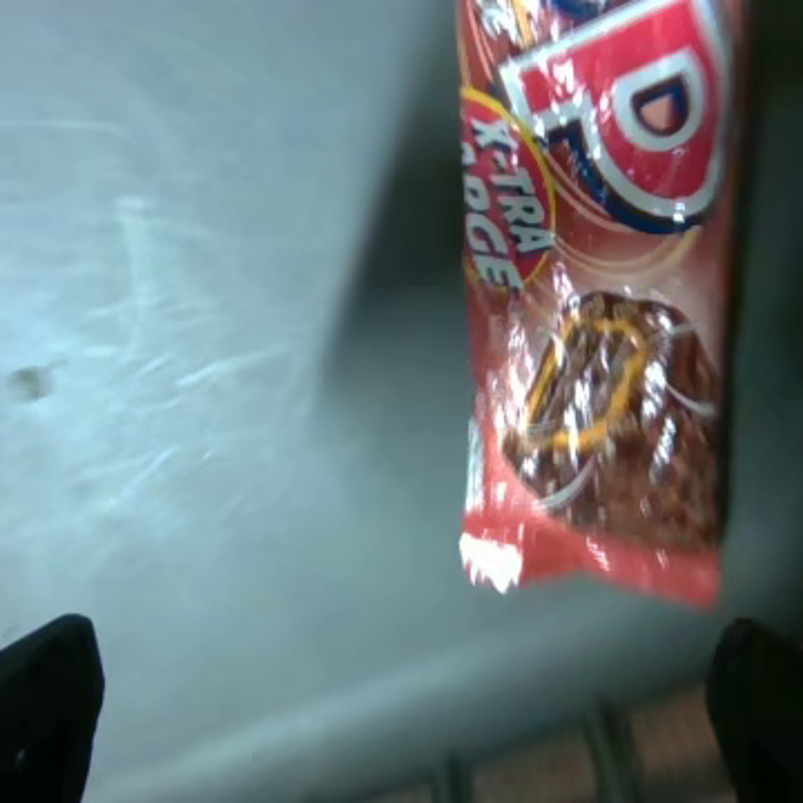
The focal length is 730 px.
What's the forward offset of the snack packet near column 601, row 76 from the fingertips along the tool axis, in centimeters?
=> 4.1 cm more.
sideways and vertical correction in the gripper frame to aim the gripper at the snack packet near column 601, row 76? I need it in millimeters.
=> The gripper should go 29 mm to the right and 69 mm up.
